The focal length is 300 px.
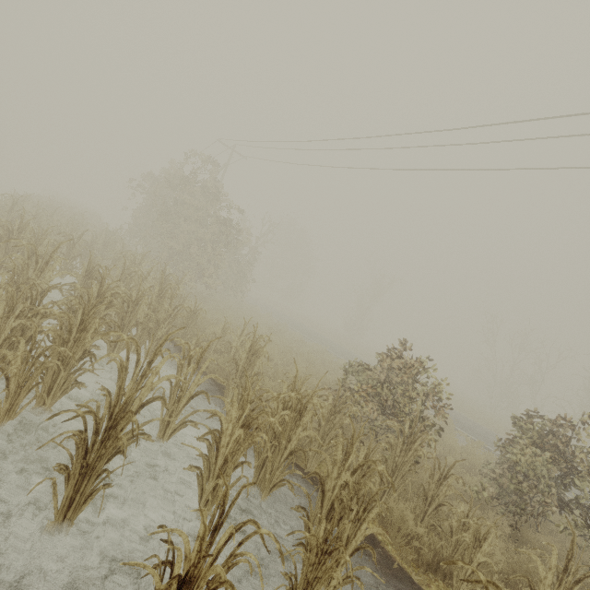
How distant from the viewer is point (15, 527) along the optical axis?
2.72 metres

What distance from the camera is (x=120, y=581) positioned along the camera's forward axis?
2686mm

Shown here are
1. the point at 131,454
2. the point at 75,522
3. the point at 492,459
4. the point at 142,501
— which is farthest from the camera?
the point at 492,459

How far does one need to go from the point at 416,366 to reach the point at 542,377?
31.7 metres

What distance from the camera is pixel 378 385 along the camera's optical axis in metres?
6.84

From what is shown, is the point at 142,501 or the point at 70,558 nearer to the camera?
the point at 70,558

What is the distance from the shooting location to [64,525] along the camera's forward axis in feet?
9.23

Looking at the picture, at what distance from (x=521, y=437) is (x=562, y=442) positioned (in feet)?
2.34

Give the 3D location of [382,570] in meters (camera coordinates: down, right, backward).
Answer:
(3.73, 1.18, -4.00)

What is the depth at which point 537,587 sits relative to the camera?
4020 millimetres

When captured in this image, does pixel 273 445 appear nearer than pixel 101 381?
Yes

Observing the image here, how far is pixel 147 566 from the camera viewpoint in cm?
179

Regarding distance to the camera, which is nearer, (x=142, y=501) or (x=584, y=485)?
(x=142, y=501)

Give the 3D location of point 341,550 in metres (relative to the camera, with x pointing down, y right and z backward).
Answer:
(2.89, 0.53, -3.34)

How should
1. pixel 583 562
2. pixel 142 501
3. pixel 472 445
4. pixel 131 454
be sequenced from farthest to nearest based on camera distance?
pixel 472 445
pixel 583 562
pixel 131 454
pixel 142 501

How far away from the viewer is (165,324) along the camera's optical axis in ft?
23.1

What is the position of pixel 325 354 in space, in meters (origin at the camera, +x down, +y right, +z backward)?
(3.53, 1.83, -17.50)

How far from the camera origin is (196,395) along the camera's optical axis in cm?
449

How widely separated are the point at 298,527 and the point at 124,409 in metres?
2.88

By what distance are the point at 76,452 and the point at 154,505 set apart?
56.9 inches

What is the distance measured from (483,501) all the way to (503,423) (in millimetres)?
25169
